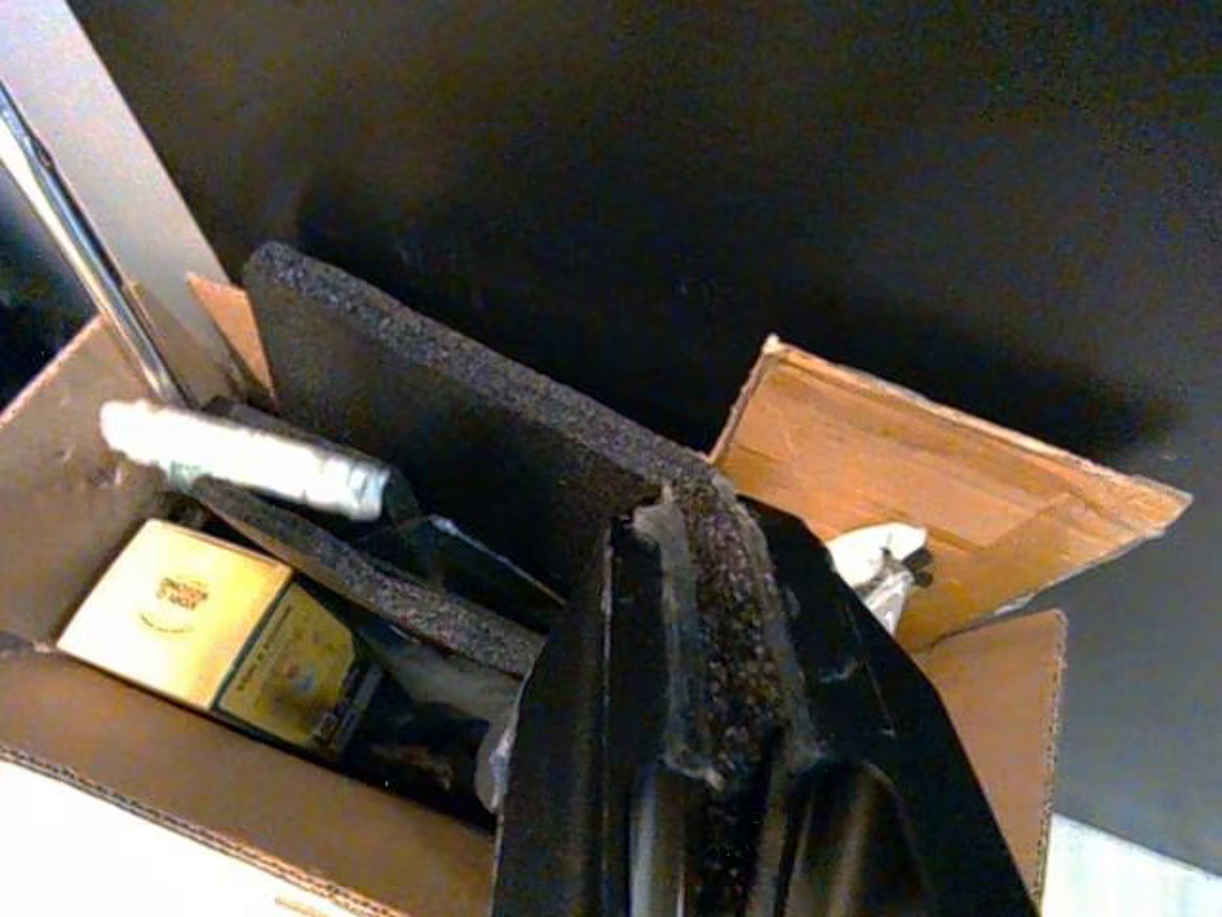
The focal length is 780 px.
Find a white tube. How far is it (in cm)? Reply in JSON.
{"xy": [239, 459], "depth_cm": 38.1}
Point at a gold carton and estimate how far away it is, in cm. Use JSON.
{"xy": [212, 621], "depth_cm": 37.6}
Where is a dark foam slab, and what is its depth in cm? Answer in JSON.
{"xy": [461, 438], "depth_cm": 36.2}
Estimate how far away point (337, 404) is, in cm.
38.3
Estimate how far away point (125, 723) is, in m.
0.35
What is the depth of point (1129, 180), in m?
0.19
